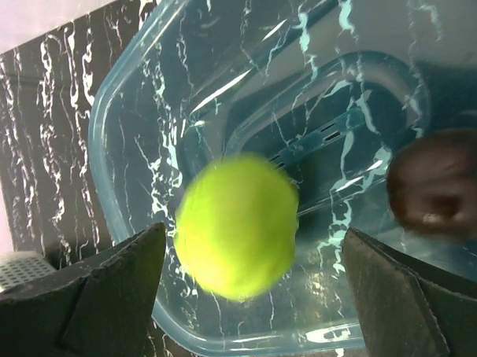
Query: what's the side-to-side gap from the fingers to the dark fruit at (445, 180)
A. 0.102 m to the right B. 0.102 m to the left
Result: A
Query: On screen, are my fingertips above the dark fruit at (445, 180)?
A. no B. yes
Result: A
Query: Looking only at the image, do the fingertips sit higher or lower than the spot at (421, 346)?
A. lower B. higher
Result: B
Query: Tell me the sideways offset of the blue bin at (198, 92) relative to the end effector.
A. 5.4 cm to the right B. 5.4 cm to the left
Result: B
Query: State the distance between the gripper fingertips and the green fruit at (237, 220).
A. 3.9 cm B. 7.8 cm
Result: A
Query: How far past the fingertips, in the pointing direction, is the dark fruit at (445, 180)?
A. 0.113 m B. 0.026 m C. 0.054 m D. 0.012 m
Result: B
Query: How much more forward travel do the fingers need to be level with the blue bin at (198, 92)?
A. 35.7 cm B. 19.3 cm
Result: B
